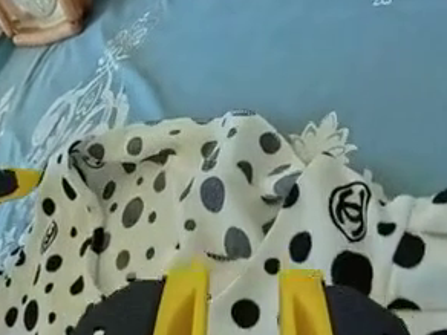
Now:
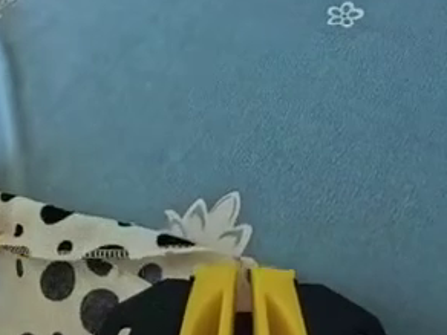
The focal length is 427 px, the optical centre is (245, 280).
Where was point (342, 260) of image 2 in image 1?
[411, 130]
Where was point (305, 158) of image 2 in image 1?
[375, 82]
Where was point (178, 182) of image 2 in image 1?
[293, 116]
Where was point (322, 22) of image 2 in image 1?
[370, 5]
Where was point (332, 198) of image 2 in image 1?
[398, 98]
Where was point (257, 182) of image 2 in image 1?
[347, 102]
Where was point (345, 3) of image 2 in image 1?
out of view
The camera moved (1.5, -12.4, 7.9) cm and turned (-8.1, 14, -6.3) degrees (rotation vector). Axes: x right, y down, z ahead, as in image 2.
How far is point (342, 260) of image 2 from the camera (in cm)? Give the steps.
Match in image 1: (411, 130)
Lens distortion: too large to triangulate
Depth: about 19.8 cm
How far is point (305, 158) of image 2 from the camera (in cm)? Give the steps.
Match in image 1: (375, 82)
Lens distortion: too large to triangulate
Depth: about 21.7 cm
